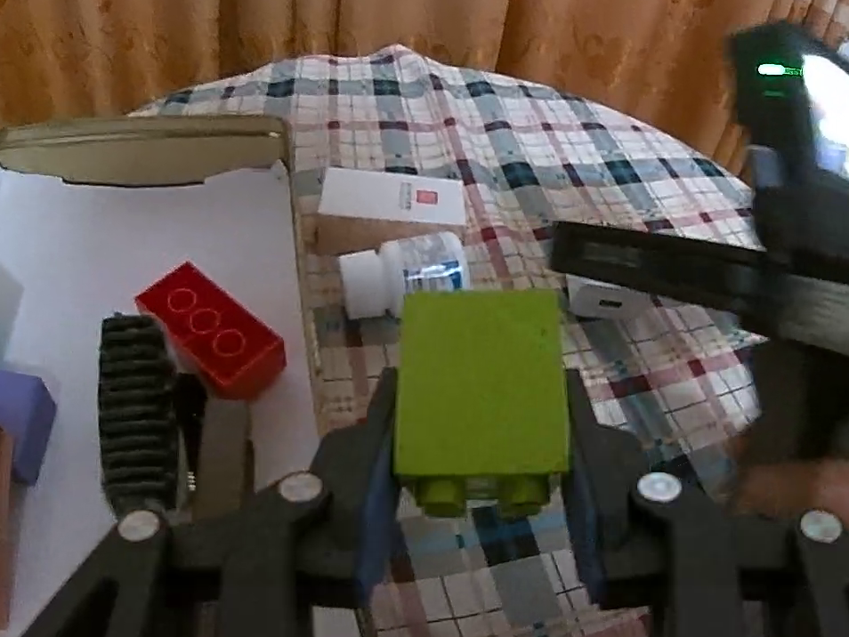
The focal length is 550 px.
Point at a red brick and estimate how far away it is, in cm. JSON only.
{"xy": [211, 330], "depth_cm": 19.2}
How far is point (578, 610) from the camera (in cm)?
16.4
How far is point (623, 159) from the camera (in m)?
0.390
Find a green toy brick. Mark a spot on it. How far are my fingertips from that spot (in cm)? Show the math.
Where the fingertips would meet: pixel (478, 390), depth: about 13.1 cm
Green toy brick: pixel (482, 383), depth: about 9.7 cm
Ahead = object depth - fingertip depth = 9.7 - 13.1 = -3.4 cm
Right of the fingertips: about 0.1 cm
Down from the fingertips: about -1.0 cm
Distance = sqrt(ahead^2 + right^2 + down^2) = sqrt((-3.4)^2 + 0.1^2 + (-1.0)^2) = 3.5 cm
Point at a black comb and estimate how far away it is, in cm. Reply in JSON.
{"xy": [135, 410], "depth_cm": 13.9}
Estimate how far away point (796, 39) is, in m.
0.141
